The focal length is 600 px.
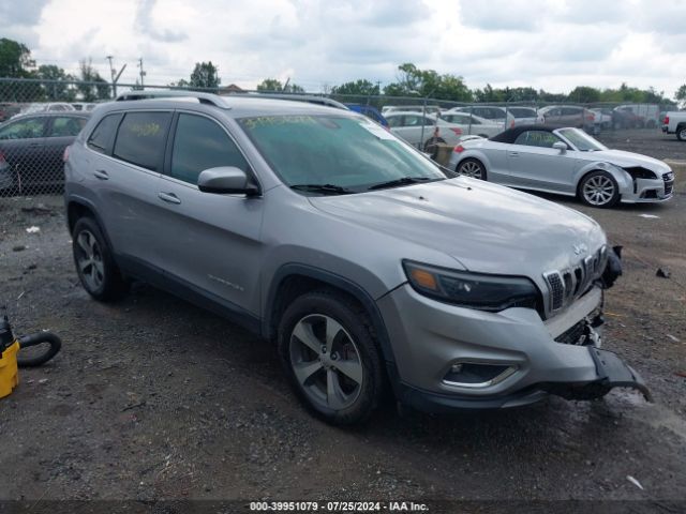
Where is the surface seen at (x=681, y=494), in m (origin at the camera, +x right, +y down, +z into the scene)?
(1.65, 1.16, 2.92)

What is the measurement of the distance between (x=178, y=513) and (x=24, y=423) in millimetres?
1322

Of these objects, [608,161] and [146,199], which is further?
[608,161]

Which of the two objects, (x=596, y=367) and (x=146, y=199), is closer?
(x=596, y=367)

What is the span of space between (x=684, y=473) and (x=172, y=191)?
3508mm

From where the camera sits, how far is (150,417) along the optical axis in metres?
3.54

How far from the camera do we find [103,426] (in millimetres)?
3441

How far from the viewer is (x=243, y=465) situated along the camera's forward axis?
3.10 metres

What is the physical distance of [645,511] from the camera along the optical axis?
2.79 meters

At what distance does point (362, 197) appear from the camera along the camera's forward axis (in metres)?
3.56

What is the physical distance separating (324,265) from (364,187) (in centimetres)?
82

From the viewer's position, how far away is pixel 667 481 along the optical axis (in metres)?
3.01

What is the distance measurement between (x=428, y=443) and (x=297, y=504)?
0.85m

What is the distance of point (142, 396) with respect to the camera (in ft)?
12.4

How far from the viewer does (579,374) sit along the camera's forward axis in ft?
9.33

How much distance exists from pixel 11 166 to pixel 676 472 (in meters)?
10.5

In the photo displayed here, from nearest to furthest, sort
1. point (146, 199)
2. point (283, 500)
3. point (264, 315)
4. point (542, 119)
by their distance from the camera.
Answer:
point (283, 500) → point (264, 315) → point (146, 199) → point (542, 119)

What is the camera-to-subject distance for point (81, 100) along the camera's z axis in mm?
13070

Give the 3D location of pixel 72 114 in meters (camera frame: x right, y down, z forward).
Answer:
(-4.98, -2.63, 11.02)

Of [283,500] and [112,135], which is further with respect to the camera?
[112,135]

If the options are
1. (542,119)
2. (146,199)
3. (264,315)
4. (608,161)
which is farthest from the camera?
(542,119)

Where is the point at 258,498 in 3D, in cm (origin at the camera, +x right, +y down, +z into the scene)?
(-40, 115, 285)

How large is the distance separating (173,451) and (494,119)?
18.7m
